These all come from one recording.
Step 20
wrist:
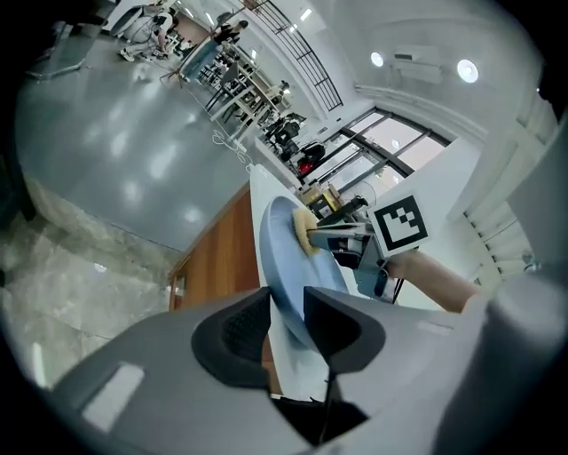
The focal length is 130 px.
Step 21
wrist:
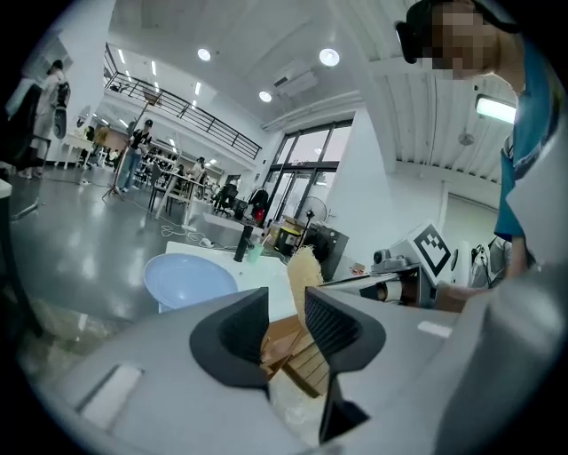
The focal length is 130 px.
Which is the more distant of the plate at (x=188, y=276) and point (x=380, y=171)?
point (x=380, y=171)
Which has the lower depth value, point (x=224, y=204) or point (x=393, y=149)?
point (x=393, y=149)
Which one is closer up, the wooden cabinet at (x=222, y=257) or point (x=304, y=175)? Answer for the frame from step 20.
the wooden cabinet at (x=222, y=257)
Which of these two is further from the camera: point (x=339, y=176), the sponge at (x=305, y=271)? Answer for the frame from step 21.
point (x=339, y=176)
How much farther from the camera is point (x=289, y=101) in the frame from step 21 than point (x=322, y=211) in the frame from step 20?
1.35 m
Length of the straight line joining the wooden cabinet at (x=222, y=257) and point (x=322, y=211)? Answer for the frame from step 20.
2.60 m
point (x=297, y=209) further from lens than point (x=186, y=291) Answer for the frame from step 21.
yes
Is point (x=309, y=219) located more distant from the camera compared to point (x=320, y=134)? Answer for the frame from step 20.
no
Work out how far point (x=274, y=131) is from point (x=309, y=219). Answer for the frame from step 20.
4.47 m
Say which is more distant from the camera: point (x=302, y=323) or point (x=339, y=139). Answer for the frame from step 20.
point (x=339, y=139)
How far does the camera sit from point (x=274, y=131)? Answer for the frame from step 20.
3.64 m
